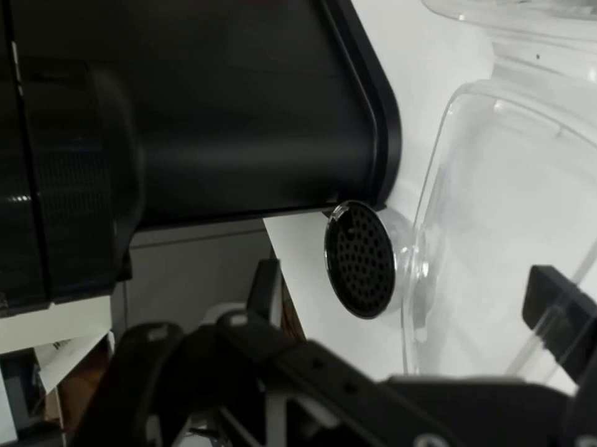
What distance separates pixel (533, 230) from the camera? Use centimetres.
Approximately 25.0cm

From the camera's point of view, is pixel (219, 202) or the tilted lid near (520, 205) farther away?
Pixel (219, 202)

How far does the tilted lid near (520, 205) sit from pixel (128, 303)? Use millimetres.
Approximately 1806mm

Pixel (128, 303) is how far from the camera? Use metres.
Approximately 1.843m

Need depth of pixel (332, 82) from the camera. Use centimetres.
Approximately 34.6cm

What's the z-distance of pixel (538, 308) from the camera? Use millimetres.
Approximately 148mm

